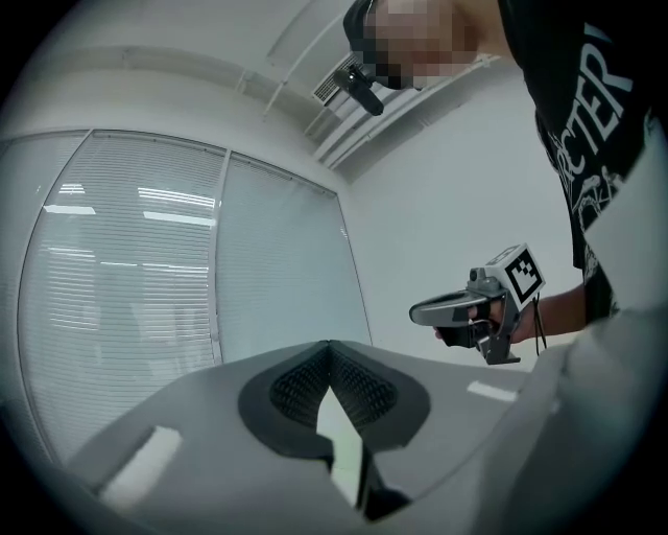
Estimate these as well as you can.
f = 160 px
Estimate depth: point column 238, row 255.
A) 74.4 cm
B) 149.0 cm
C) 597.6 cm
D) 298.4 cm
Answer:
A) 74.4 cm
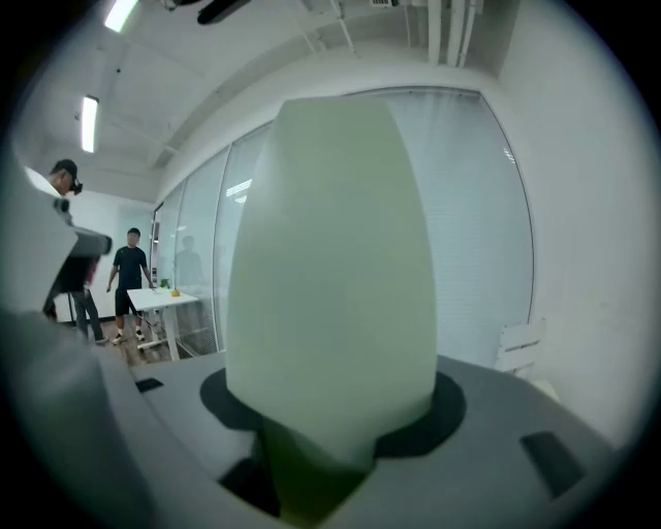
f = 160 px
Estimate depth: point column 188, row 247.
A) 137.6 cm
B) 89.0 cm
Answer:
A) 137.6 cm
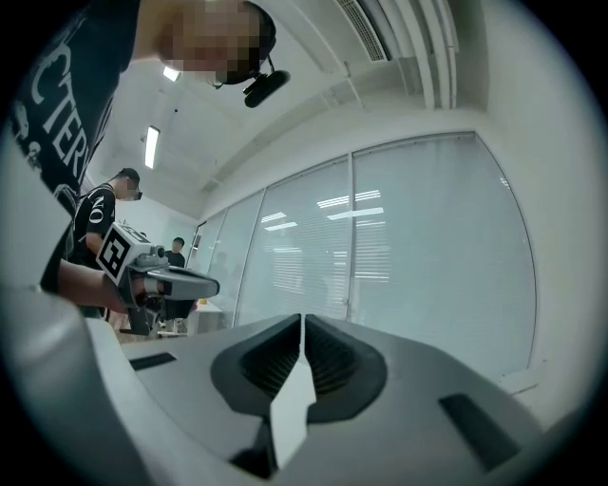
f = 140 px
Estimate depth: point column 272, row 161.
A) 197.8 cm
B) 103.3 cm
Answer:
A) 197.8 cm
